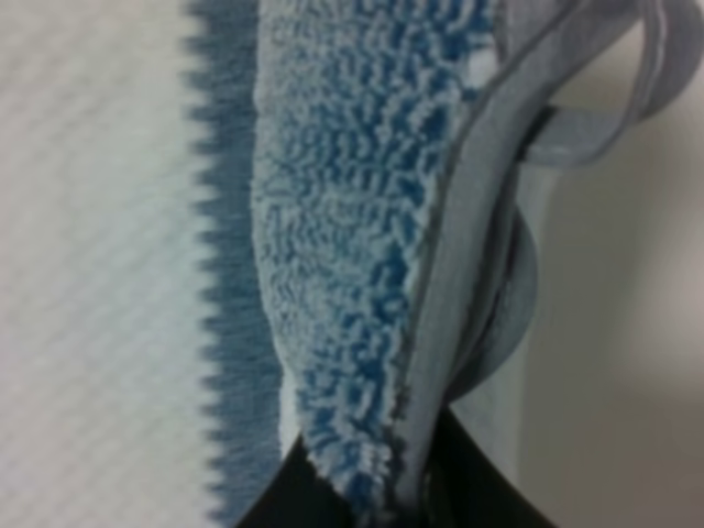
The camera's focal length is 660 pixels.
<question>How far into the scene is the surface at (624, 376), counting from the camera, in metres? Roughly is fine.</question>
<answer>about 0.20 metres</answer>
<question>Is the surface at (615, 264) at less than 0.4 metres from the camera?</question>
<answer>yes</answer>
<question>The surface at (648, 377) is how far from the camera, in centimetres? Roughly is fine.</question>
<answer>about 20 centimetres</answer>
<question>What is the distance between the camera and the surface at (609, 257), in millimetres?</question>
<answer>about 196 millimetres</answer>
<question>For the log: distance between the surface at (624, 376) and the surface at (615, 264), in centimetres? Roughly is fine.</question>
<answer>about 4 centimetres</answer>
